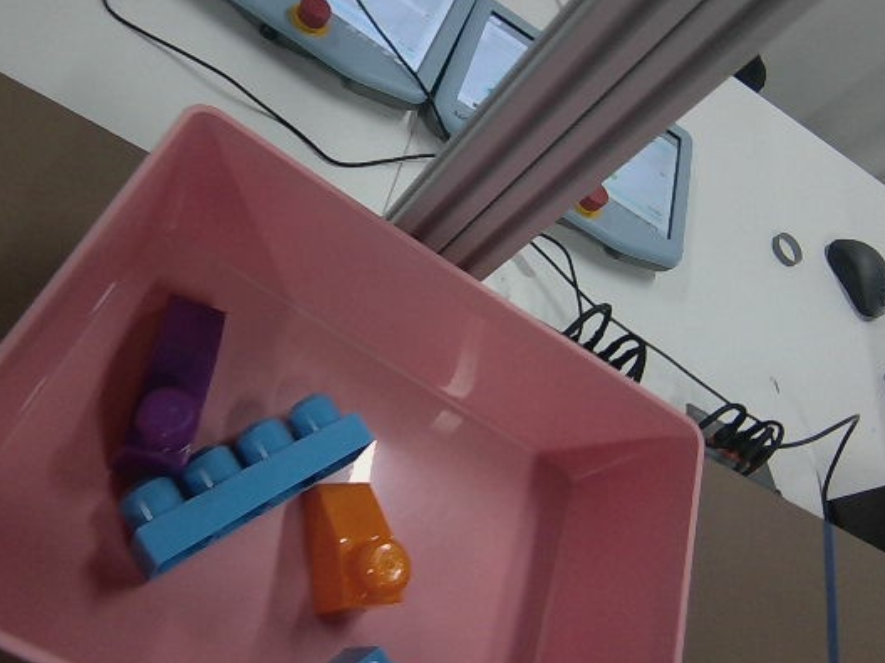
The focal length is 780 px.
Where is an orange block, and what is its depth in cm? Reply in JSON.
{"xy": [362, 568], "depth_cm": 35.4}
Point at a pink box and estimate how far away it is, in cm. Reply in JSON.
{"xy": [533, 477], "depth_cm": 49.0}
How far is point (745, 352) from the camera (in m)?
0.833
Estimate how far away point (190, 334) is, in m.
0.392
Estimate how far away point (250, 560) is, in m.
0.388
